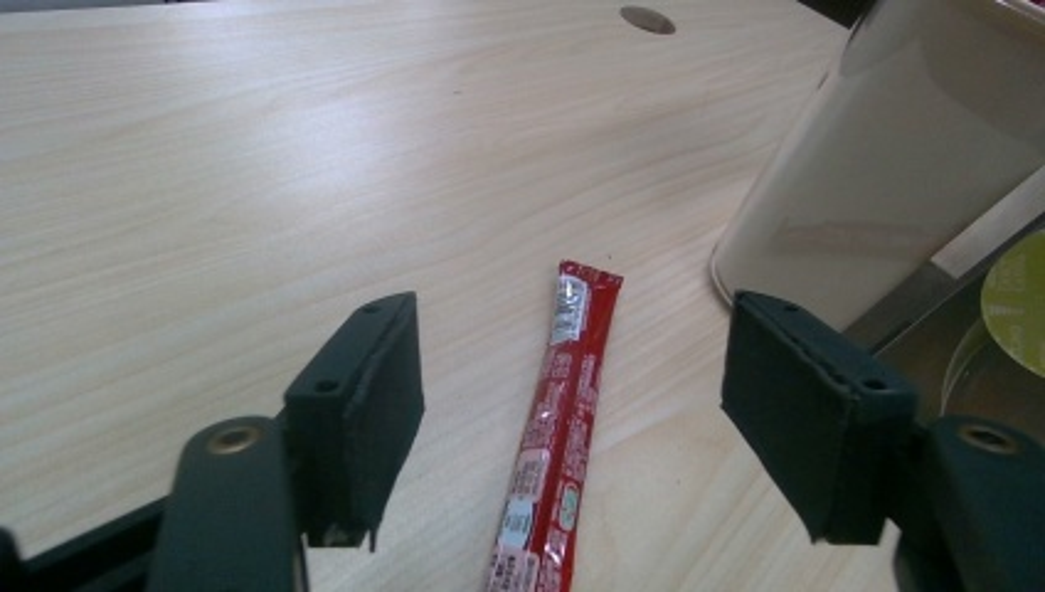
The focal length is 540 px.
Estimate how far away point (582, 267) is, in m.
0.22
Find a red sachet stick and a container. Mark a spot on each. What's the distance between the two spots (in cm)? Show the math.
Red sachet stick: pixel (560, 450), depth: about 16.3 cm
Container: pixel (851, 210), depth: about 17.8 cm
Offset across the image: about 12.4 cm
Depth offset = 17.8 - 16.3 = 1.5 cm
Straight-line distance = sqrt(offset across the image^2 + depth offset^2) = sqrt(12.4^2 + 1.5^2) = 12.5 cm
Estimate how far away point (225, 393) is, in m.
0.16
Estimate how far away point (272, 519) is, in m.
0.05
